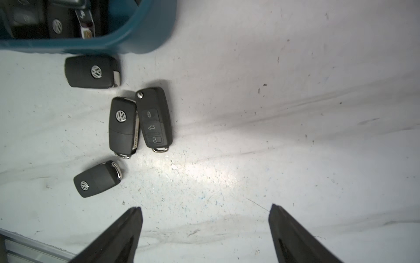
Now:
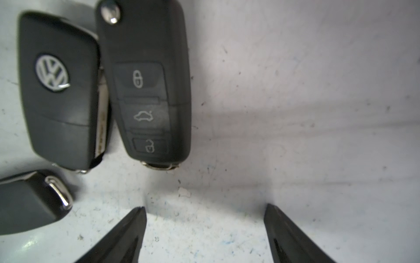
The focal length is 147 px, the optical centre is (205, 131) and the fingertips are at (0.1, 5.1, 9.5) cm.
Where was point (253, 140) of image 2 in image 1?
[201, 135]
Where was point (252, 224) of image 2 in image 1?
[212, 183]
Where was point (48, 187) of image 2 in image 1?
[112, 167]
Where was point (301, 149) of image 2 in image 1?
[224, 137]
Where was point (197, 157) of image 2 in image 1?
[178, 146]
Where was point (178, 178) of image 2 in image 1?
[170, 159]
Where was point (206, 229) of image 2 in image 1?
[188, 190]
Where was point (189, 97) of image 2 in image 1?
[169, 119]
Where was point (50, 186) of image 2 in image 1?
[113, 166]
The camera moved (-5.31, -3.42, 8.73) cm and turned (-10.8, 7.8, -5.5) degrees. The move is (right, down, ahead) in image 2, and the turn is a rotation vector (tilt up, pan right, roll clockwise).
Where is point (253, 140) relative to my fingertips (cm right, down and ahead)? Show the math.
Same point in image 1: (201, 135)
Lens distortion: small
Without the rotation = (201, 135) rotated by (10.8, -7.8, 5.5) degrees = (182, 106)
Shift in x = 182 - 253 = -71 px
Pixels from centre = 182 - 205 = -23 px
Depth = (focal length × move right - pixels from centre × move ahead) / shift = (147 × (-5.31) - (-23) × 8.73) / (-71) = (-780.57 - (-200.79)) / (-71) = -579.78 / (-71) = 8.2 cm
Right of the camera = (x - centre x) × depth / focal length = (253 - 205) × 8.2 / 147 = 2.7 cm
Down from the camera = (y - centre y) × depth / focal length = (140 - 131) × 8.2 / 147 = 0.5 cm
From the fingertips = (right, down, depth) - fingertips = (2.7, 0.5, 8.2) - (0.1, 5.1, 9.5) = (2.6, -4.6, -1.3) cm
Is that point where the fingertips would close? no
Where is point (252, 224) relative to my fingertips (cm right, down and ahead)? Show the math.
Same point in image 1: (212, 183)
Lens distortion: small
Without the rotation = (212, 183) rotated by (10.8, -7.8, 5.5) degrees = (189, 153)
Shift in y = 153 - 224 = -71 px
Pixels from centre = 153 - 131 = 22 px
Depth = (focal length × move down - pixels from centre × move ahead) / shift = (147 × (-3.42) - 22 × 8.73) / (-71) = (-502.74 - 192.06) / (-71) = -694.8 / (-71) = 9.8 cm
Right of the camera ≈ 3.1 cm
Down from the camera ≈ 5.8 cm
From the fingertips = (right, down, depth) - fingertips = (3.1, 5.8, 9.8) - (0.1, 5.1, 9.5) = (3.0, 0.7, 0.3) cm
Is that point where the fingertips would close? maybe
